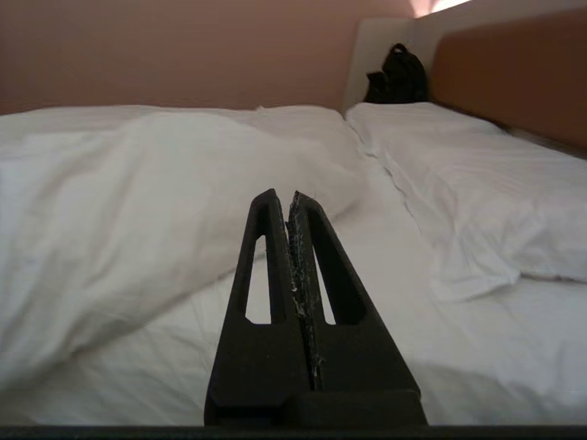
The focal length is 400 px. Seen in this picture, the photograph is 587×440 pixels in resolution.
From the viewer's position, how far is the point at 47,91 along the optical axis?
2.743 metres

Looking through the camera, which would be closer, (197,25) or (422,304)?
(422,304)

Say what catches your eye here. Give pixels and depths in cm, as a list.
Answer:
- sheet [386, 257]: 66.0 cm

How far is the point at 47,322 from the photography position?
0.447m

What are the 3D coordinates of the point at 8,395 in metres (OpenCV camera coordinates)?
(-0.374, 0.231, 0.481)

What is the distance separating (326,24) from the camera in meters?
2.658

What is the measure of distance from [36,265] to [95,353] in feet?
0.460

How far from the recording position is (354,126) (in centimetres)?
172.9

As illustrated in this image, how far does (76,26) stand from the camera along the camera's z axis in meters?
2.543

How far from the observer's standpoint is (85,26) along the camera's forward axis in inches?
100.28

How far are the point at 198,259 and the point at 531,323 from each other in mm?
451

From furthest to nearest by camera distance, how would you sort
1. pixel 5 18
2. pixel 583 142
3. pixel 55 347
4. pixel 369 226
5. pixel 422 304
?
1. pixel 5 18
2. pixel 583 142
3. pixel 369 226
4. pixel 422 304
5. pixel 55 347

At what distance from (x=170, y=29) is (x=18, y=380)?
2652 mm

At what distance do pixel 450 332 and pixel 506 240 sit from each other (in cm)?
16.5

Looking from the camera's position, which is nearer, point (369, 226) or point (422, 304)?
point (422, 304)

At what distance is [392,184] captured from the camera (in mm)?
1031

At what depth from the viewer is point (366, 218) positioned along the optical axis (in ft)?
2.643

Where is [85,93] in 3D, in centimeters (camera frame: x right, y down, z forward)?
(-153.4, -93.3, 276.9)
